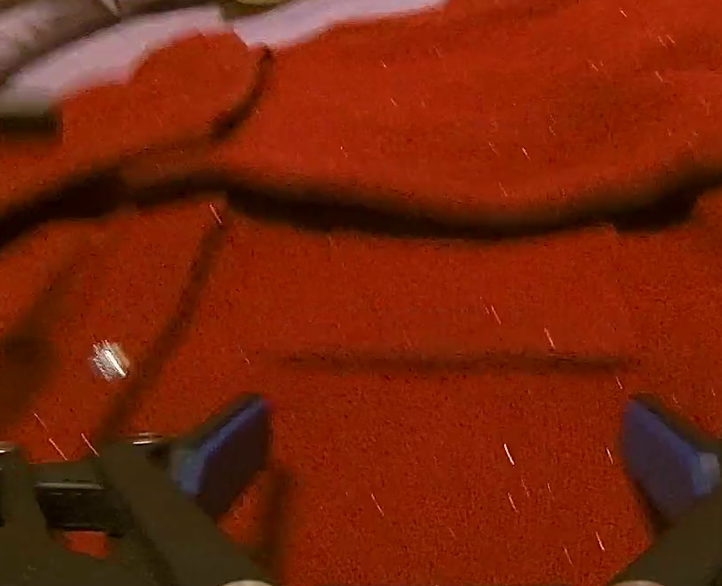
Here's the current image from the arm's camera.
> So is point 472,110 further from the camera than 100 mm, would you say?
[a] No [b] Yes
[b]
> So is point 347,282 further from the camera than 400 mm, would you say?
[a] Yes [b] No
[b]
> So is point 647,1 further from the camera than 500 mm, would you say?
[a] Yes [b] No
[b]
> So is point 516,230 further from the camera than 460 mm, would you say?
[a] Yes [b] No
[b]
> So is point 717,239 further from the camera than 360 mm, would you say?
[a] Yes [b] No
[b]
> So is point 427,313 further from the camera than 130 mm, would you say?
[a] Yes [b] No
[a]
